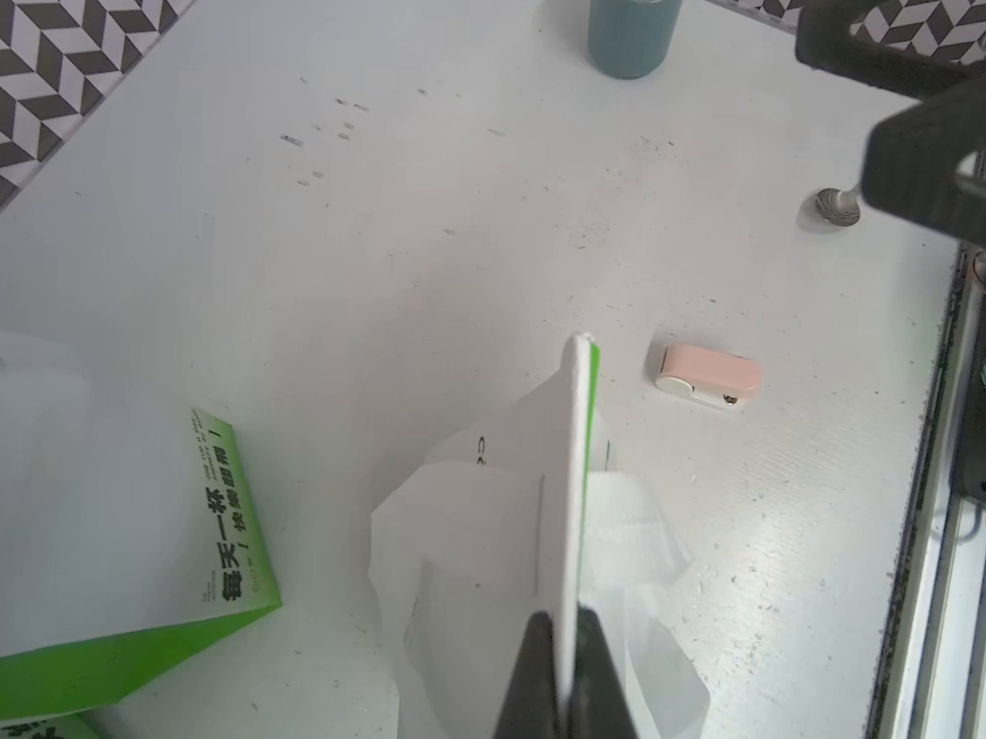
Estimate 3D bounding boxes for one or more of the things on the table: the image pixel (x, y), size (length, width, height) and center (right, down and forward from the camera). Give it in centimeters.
- pink plastic device: [718, 379], [6.0, 2.9, 3.6], [14.5, 0.3, 34.4] cm

